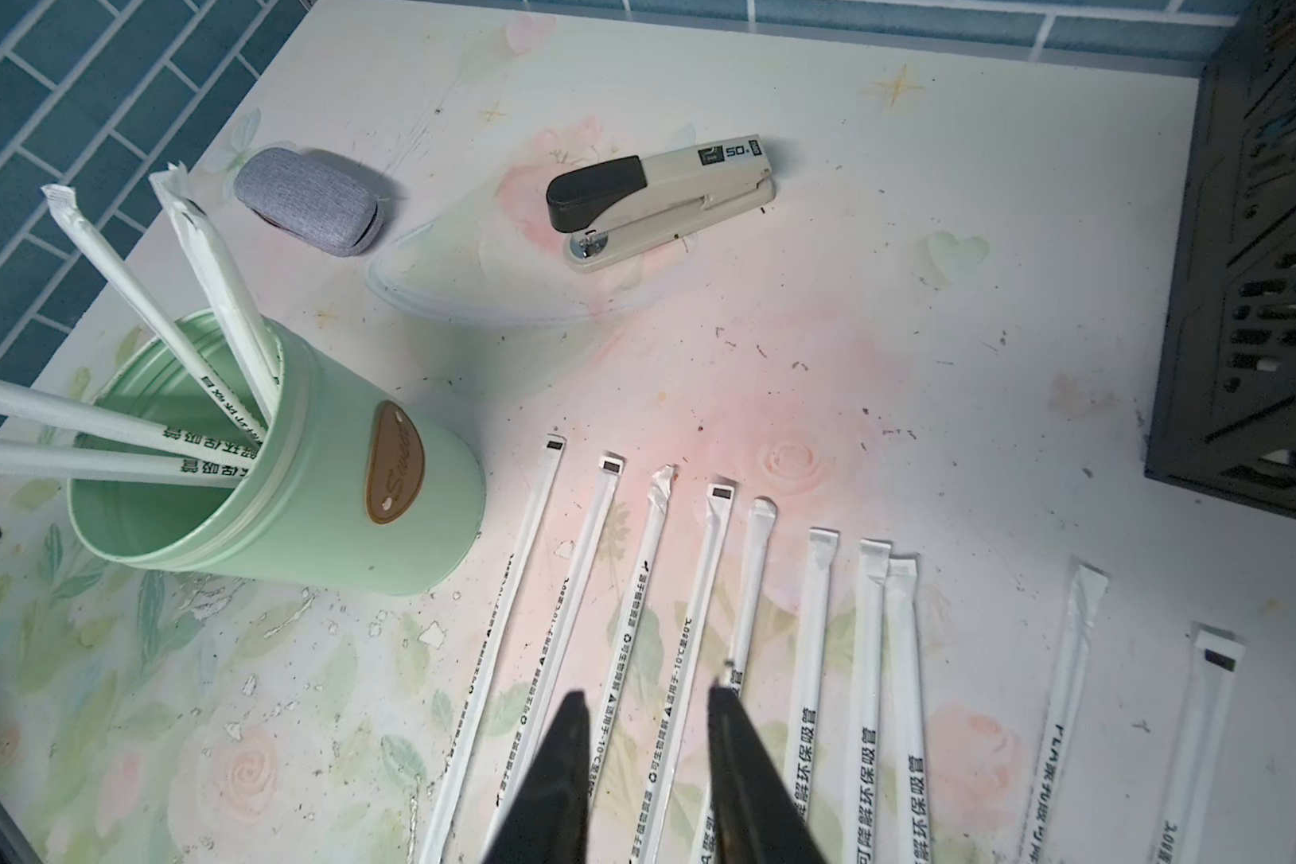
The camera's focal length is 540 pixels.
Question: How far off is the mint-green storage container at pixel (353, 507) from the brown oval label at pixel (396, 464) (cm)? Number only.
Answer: 2.9

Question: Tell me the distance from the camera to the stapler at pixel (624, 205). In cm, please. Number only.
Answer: 35.2

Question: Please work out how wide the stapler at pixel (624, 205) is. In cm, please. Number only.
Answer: 5.6

